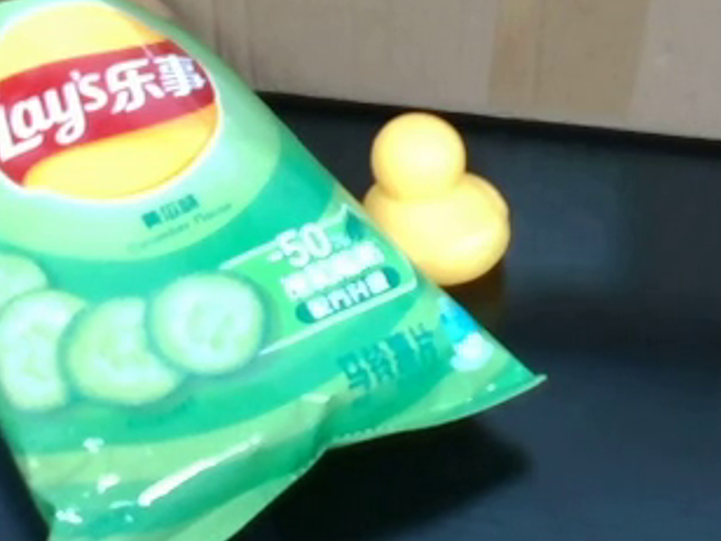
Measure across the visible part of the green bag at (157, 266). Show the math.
Actual span ≈ 15.7 cm
Endpoints: (7, 0), (283, 487)
Span in the image = √((283 - 7)² + (487 - 0)²) = 560 px
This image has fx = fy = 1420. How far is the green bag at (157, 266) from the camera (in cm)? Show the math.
Distance = focal length × actual span / span in the image = 1420 × 15.7 / 560 = 39.8 cm
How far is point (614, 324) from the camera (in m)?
0.442
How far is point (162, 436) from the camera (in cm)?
34.8
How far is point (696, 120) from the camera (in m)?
0.504
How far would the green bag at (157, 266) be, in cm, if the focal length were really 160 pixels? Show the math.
Distance = focal length × actual span / span in the image = 160 × 15.7 / 560 = 4.5 cm
